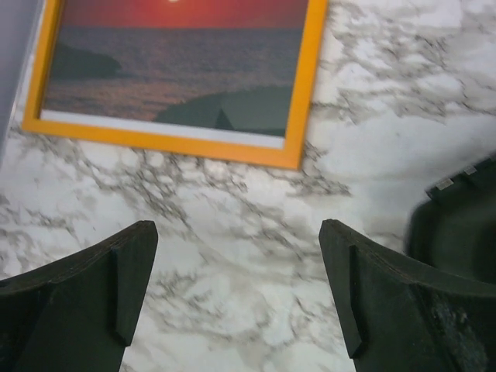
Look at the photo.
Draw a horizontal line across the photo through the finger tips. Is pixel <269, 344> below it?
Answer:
yes
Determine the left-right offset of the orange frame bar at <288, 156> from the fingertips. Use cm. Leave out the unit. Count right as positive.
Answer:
5.1
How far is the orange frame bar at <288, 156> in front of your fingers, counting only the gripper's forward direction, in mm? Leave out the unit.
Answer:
167
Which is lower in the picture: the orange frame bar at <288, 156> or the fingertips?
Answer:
the fingertips
